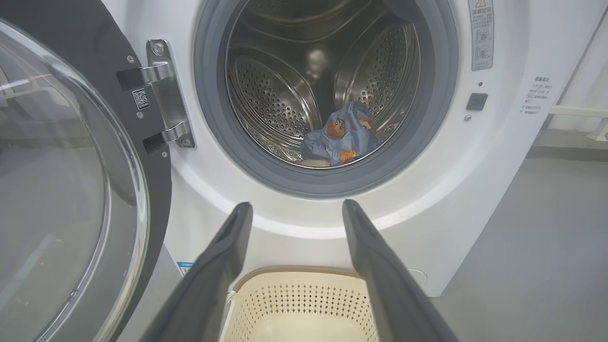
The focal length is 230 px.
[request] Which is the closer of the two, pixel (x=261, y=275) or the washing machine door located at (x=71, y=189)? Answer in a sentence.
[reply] Between pixel (x=261, y=275) and the washing machine door located at (x=71, y=189), the one more in the foreground is the washing machine door located at (x=71, y=189).
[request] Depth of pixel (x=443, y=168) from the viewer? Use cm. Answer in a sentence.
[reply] In camera coordinates, pixel (x=443, y=168) has a depth of 33.3 cm.
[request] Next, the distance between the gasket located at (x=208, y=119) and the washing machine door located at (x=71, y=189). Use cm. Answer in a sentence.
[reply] The direct distance between the gasket located at (x=208, y=119) and the washing machine door located at (x=71, y=189) works out to 16.0 cm.
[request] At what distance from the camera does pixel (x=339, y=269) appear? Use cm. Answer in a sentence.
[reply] In this image, the depth of pixel (x=339, y=269) is roughly 43.5 cm.
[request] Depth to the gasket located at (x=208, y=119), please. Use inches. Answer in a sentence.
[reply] Seen from the camera, the gasket located at (x=208, y=119) lies at a depth of 12.0 in.
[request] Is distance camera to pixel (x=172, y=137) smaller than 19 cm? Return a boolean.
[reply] false
